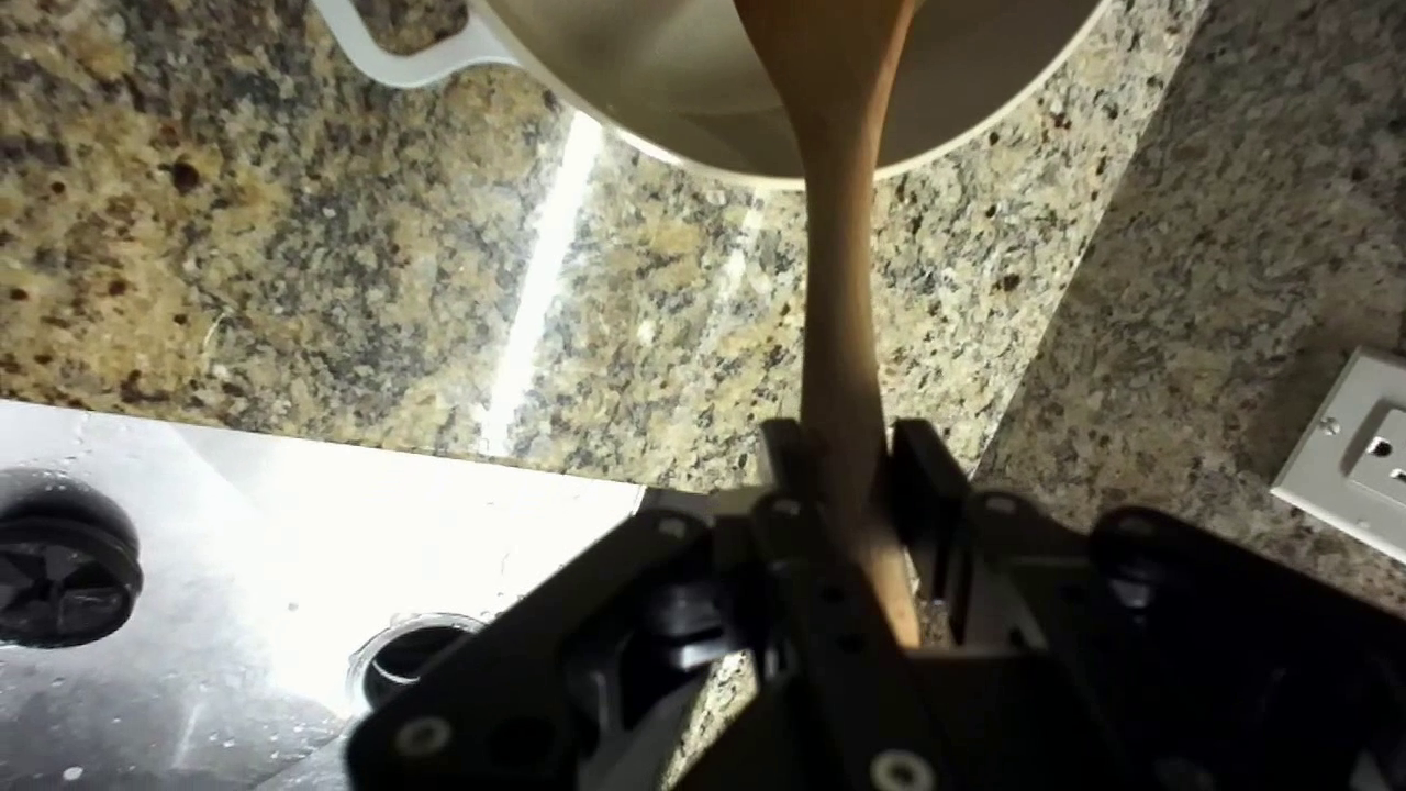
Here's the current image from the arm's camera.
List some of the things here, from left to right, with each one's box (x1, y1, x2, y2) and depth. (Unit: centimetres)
stainless steel sink: [0, 401, 643, 789]; 51.2 cm
black sink drain: [0, 510, 142, 648]; 44.6 cm
white electrical outlet: [1272, 349, 1406, 562]; 32.1 cm

